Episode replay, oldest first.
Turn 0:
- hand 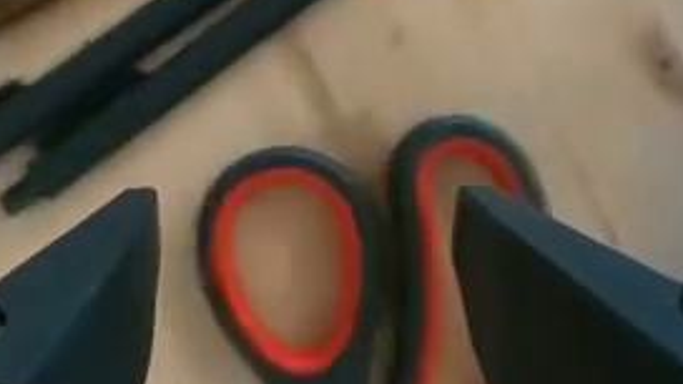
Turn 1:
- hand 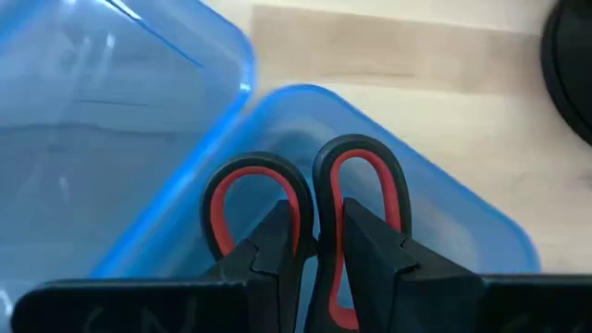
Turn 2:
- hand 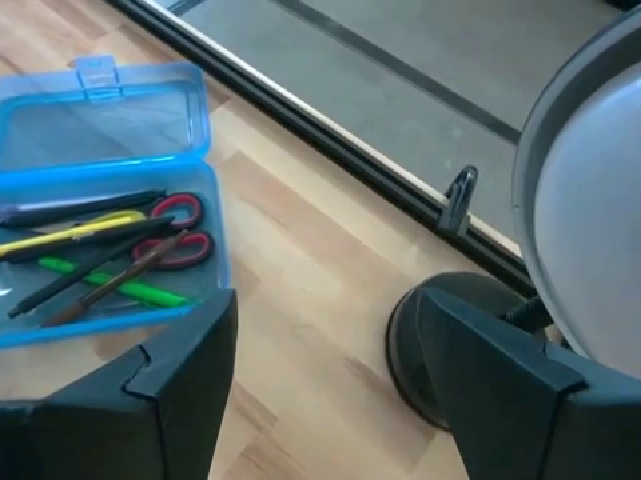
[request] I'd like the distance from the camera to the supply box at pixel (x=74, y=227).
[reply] Looks like 0.365 meters.
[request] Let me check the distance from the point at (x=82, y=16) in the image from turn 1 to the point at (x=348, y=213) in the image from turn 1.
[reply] I'd say 0.171 meters.
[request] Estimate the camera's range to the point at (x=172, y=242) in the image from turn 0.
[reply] Around 0.180 meters.
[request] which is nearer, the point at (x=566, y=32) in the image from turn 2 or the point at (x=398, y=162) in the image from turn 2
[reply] the point at (x=398, y=162) in the image from turn 2
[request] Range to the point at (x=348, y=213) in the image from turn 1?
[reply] 0.093 meters.
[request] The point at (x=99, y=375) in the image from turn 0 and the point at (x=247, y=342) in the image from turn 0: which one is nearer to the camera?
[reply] The point at (x=99, y=375) in the image from turn 0.
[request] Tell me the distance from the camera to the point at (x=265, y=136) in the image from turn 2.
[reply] About 0.443 meters from the camera.
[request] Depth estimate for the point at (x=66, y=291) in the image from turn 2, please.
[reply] I'd estimate 0.342 meters.
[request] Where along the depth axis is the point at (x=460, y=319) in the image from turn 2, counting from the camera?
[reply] Roughly 0.088 meters.
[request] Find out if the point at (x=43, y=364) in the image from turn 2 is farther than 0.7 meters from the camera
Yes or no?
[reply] No.
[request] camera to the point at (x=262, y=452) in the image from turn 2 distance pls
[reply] Around 0.310 meters.
